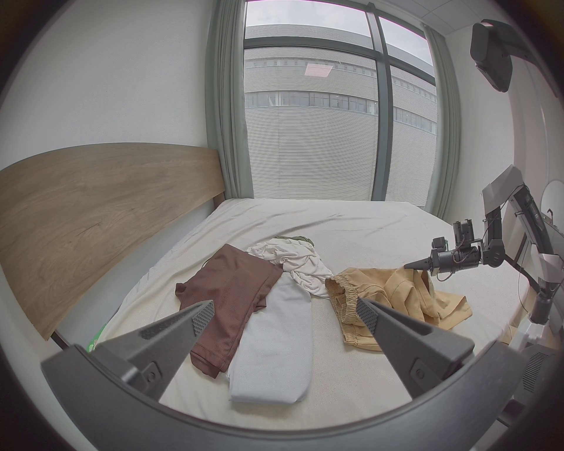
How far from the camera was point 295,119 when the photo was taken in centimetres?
126.4

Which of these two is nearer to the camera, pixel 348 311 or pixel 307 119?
pixel 348 311

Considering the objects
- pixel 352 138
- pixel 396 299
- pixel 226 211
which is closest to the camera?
pixel 396 299

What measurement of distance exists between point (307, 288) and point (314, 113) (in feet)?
4.980

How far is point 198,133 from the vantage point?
100.5cm

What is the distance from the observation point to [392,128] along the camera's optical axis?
1141mm

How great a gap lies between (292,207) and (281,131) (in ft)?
2.534

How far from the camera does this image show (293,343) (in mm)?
271

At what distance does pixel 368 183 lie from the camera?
59.18 inches

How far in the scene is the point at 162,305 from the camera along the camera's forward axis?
338 millimetres

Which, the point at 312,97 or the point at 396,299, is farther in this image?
the point at 312,97

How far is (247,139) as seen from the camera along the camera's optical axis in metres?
1.202

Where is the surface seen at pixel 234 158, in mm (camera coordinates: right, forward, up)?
(-411, 1223, 585)

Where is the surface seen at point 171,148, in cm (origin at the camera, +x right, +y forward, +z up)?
(-57.7, 63.6, 40.2)

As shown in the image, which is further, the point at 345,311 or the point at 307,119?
the point at 307,119

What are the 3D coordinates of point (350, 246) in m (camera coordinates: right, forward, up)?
(0.307, 0.644, -0.092)

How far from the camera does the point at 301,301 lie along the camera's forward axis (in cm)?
38.5

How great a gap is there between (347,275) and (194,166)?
1036 mm

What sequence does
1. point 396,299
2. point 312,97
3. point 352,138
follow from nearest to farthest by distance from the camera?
point 396,299 → point 312,97 → point 352,138

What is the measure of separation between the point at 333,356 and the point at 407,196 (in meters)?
1.906

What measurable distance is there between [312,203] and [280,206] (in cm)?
27.9

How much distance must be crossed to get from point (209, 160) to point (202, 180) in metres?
0.221

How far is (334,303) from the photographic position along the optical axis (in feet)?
1.230
